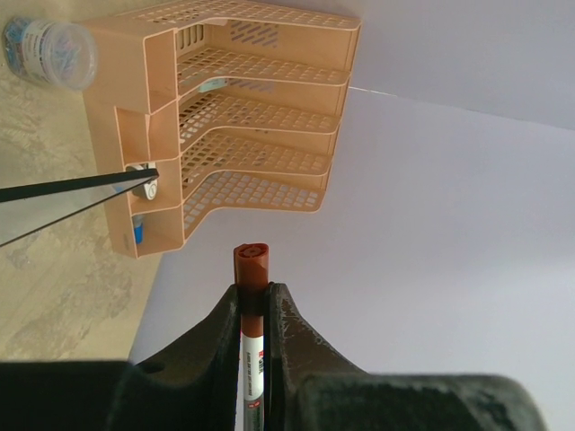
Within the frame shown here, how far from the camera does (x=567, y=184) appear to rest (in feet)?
2.481

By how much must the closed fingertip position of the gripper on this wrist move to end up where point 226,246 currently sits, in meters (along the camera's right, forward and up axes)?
(-0.116, 0.654, -0.038)

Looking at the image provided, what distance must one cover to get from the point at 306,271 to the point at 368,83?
405 mm

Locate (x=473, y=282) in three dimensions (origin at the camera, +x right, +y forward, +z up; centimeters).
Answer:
(35.2, 73.7, -12.7)

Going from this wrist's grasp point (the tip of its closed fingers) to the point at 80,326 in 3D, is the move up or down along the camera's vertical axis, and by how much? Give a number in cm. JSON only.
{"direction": "down", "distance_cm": 13.6}

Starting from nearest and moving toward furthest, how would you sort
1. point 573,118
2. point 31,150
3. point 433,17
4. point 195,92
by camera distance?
point 31,150 < point 433,17 < point 195,92 < point 573,118

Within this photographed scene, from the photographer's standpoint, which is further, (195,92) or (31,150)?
(195,92)

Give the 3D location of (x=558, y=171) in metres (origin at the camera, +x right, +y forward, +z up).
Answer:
(0.531, 0.762, 0.085)

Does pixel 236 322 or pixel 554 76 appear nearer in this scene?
pixel 236 322

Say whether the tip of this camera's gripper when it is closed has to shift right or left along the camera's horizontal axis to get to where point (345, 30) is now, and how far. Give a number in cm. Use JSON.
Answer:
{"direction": "right", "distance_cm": 10.2}

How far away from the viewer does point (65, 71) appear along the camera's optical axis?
0.348m

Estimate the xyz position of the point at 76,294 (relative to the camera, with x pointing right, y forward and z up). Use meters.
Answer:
(-0.295, 0.530, -0.110)

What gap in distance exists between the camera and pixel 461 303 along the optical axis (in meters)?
0.731

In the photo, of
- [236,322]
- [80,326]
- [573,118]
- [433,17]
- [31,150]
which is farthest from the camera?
[573,118]

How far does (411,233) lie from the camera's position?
0.767 metres

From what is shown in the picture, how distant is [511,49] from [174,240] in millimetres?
632

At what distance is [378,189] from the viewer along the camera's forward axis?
791mm

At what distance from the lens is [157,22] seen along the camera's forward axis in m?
0.451

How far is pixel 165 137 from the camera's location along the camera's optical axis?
51.9 cm

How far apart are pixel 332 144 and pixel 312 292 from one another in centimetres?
29.0

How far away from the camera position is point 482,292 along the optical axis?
2.401ft

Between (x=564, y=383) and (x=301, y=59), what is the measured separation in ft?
2.415

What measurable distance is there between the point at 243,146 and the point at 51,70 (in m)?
0.423

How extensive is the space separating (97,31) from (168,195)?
0.237 m

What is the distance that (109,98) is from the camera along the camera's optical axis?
1.437 feet

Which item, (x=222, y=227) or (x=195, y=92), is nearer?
(x=195, y=92)

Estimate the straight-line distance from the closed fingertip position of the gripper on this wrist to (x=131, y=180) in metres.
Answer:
0.135
